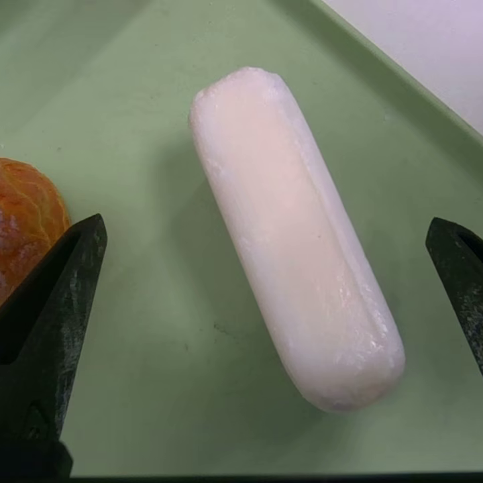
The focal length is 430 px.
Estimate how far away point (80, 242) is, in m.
0.10
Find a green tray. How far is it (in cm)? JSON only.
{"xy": [64, 81], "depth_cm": 17.3}
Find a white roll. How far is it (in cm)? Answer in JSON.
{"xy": [317, 292], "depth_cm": 9.5}
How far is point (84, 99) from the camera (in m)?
0.17
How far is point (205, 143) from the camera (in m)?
0.10
